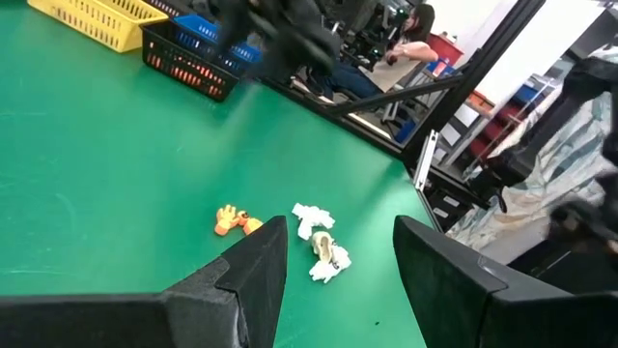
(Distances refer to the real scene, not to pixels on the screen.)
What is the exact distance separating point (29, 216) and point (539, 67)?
4.404m

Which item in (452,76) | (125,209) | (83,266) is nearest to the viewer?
(83,266)

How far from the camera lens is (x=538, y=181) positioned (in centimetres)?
187.7

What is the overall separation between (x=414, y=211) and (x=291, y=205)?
29.2cm

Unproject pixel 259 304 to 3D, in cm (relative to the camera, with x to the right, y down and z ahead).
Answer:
(-1.2, 2.9, 7.2)

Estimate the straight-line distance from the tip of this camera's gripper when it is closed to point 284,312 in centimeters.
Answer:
18.6

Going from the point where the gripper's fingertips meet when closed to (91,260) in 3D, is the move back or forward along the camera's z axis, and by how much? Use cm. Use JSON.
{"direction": "forward", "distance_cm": 10.3}

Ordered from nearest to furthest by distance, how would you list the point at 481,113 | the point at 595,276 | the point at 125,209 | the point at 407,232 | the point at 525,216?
the point at 407,232, the point at 125,209, the point at 595,276, the point at 525,216, the point at 481,113

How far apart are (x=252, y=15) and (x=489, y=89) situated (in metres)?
3.878

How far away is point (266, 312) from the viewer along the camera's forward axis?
0.254 feet

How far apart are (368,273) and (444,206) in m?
0.523

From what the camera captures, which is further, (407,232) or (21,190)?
(21,190)

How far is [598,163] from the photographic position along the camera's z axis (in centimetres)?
156.1

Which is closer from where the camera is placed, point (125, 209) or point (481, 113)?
point (125, 209)

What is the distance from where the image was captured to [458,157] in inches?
141.19

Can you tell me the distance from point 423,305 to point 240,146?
39.3cm

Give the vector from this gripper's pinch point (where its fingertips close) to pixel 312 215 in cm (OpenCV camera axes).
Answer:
(-1.0, 2.7, 27.4)

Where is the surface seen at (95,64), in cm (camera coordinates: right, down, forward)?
(-29.0, -15.1, 41.3)

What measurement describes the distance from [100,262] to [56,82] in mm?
248

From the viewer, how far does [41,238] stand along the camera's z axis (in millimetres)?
207

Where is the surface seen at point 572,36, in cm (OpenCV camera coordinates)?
(279.7, -151.8, 333.5)

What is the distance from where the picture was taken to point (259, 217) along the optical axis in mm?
344

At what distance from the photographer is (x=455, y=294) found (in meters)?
0.068

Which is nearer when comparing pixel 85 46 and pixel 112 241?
pixel 112 241

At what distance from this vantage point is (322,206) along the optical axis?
434mm

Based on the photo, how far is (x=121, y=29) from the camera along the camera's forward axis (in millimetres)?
441

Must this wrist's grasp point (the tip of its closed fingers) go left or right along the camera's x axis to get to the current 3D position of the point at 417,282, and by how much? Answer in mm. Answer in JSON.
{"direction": "right", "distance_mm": 19}
